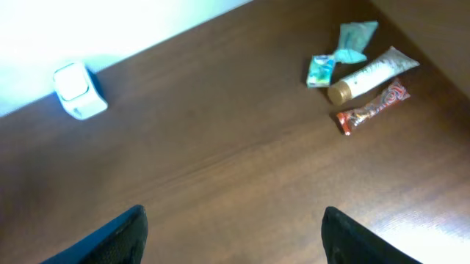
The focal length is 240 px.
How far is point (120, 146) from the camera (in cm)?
59.9
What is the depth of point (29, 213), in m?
0.567
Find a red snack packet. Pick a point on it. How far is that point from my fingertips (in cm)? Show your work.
Where the fingertips would meet: at (232, 218), depth ≈ 9.5 cm
Red snack packet: at (351, 117), depth ≈ 51.4 cm
Ahead = object depth - fingertip depth = 51.4 - 9.5 = 41.9 cm
Right of the fingertips ≈ 25.7 cm
Down from the fingertips ≈ -6.4 cm
Total distance = √(ahead² + right² + down²) = √(41.9² + 25.7² + (-6.4)²) = 49.6 cm
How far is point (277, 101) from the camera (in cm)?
58.3
